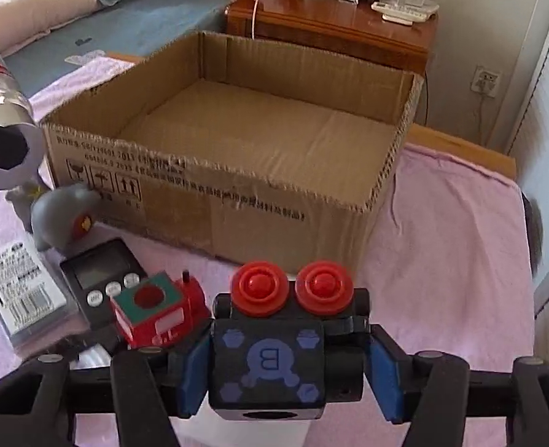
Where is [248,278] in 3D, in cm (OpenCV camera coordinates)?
(-0.8, 1.6, 13.8)

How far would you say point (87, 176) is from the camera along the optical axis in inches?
12.61

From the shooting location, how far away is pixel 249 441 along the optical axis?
22.9 cm

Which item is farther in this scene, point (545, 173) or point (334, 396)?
point (545, 173)

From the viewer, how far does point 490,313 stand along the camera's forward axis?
0.30 metres

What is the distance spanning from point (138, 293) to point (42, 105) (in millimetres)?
357

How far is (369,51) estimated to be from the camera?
93.5 cm

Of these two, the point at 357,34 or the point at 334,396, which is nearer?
the point at 334,396

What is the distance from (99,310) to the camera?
0.28 m

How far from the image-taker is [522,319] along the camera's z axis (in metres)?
0.30

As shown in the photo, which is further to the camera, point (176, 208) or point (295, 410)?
point (176, 208)

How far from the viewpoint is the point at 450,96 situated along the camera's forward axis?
132.5cm

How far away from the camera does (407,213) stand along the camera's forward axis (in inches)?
14.97

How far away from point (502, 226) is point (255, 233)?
0.23 m

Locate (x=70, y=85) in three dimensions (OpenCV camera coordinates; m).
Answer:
(-0.258, -0.173, 0.519)

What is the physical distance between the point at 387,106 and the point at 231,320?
38.6cm

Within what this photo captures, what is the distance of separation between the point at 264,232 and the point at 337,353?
0.17 meters
